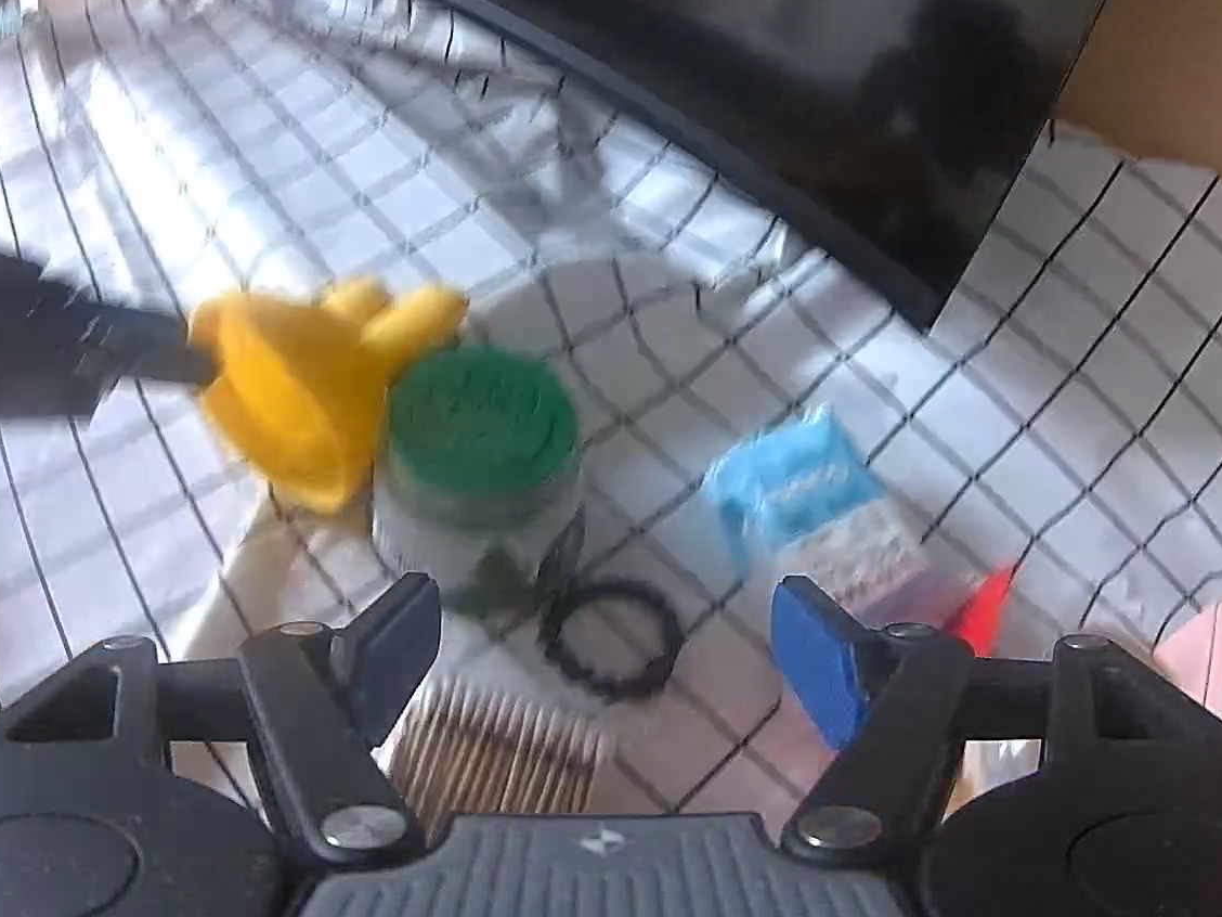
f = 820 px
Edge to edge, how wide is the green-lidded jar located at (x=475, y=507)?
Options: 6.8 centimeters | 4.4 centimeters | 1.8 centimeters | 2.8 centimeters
6.8 centimeters
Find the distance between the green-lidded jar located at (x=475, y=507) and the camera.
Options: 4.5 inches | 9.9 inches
9.9 inches
